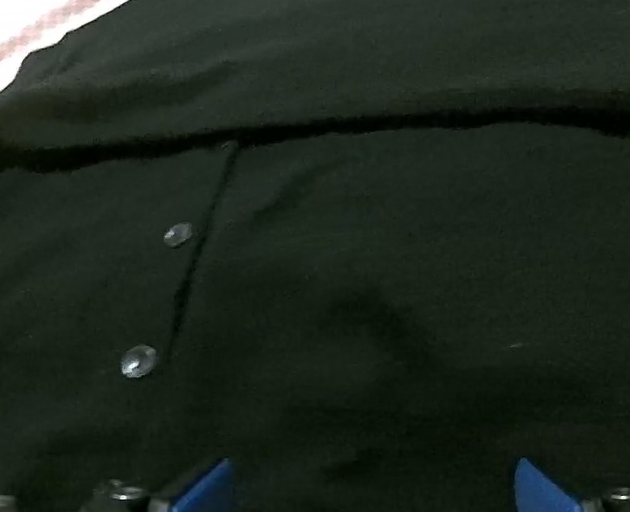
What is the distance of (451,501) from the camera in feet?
0.53

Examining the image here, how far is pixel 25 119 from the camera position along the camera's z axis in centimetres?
34.2

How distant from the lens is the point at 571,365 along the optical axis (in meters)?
0.17

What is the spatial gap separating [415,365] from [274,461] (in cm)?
5.5

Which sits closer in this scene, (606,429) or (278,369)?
(606,429)

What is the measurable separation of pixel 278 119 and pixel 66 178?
0.439ft

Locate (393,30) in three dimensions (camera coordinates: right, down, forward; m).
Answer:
(0.040, -0.121, 0.304)

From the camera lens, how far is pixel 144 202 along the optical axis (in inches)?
11.10

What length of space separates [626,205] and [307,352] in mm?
125

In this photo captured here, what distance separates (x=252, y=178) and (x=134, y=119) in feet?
0.35

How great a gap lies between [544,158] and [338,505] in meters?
0.15

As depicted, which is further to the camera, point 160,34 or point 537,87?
point 160,34

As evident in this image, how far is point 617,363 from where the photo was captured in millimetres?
165

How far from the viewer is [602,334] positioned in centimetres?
17.1

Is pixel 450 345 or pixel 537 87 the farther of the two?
pixel 537 87

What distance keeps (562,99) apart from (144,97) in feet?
0.74

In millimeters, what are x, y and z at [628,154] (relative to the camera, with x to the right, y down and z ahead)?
(119, -42, 207)

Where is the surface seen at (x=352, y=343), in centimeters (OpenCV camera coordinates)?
(1.2, 2.9, 19.8)

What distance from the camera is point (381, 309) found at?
20.0 centimetres

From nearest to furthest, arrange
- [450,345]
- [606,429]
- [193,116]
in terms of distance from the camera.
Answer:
[606,429]
[450,345]
[193,116]

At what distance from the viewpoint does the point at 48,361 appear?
24.6 cm

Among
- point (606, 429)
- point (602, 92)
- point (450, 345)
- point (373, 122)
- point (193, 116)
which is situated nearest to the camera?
point (606, 429)

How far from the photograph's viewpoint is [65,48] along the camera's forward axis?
0.43 m
